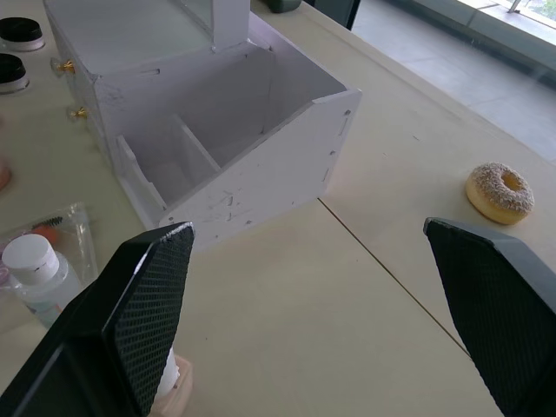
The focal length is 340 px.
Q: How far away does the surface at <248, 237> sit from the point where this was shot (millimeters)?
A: 342 mm
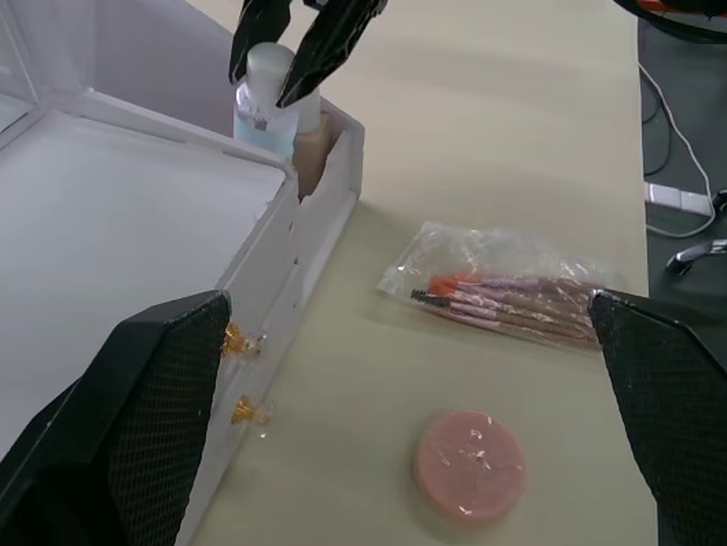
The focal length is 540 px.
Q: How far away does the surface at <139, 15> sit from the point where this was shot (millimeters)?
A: 324 mm
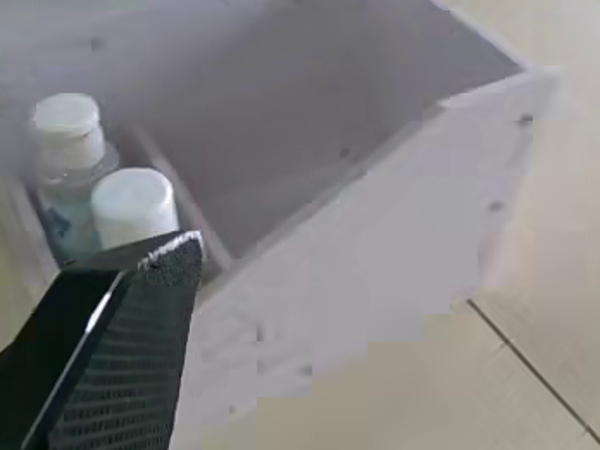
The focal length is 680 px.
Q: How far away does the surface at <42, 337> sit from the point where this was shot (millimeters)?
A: 70 mm
